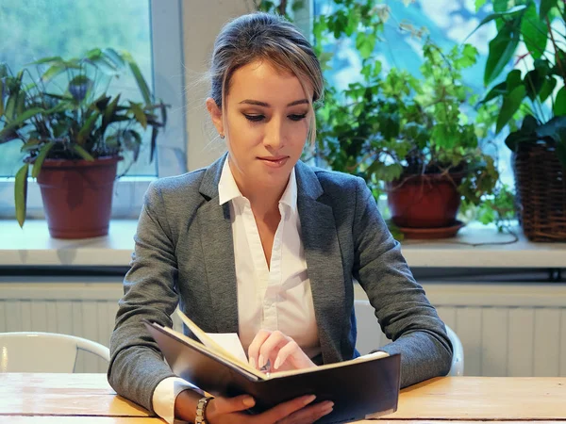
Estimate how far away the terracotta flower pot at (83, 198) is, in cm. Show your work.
Edge pixels: (77, 159), (77, 239)
Actual size ≈ 24.5 cm
Size in pixels = 239 - 159 = 80 px
Focal length ≈ 760 px
Distance = focal length * actual size / size in pixels = 760 * 24.5 / 80 = 232.8 cm
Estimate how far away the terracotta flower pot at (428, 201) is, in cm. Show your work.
Edge pixels: (387, 201), (460, 201)
Actual size ≈ 22.3 cm
Size in pixels = 460 - 387 = 73 px
Distance = focal length * actual size / size in pixels = 760 * 22.3 / 73 = 232.2 cm
